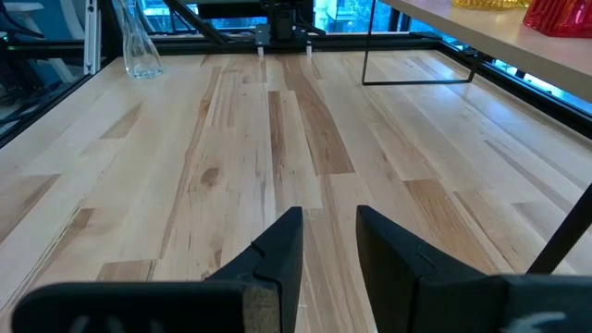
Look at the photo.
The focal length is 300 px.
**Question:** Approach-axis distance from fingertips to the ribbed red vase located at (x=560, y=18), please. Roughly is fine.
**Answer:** About 14 centimetres

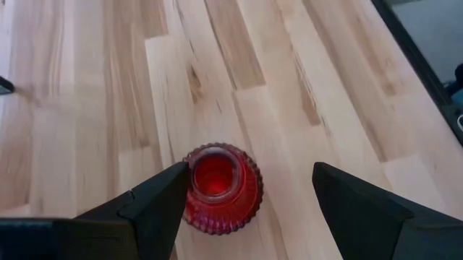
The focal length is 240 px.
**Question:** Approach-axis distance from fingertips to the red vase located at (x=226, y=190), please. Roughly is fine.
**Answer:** About 3 centimetres

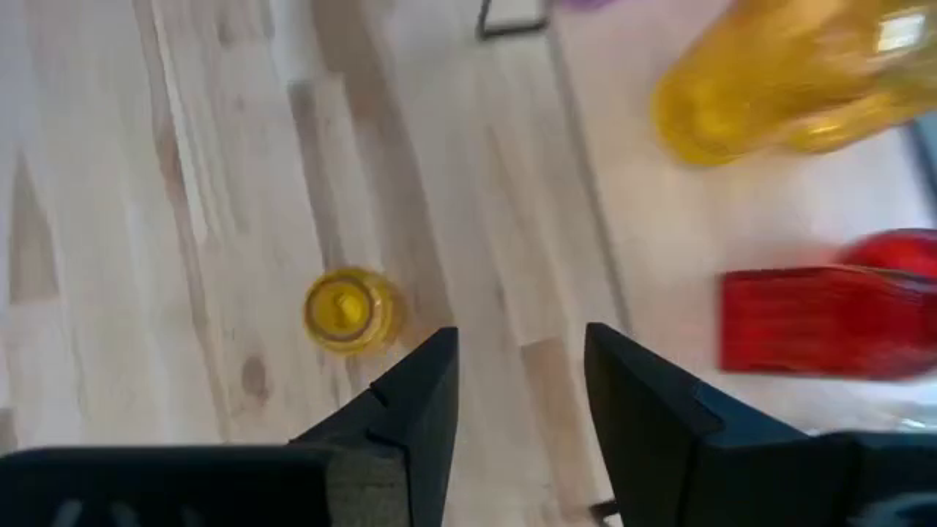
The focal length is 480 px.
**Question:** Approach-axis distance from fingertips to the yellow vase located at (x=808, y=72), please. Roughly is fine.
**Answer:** About 10 centimetres

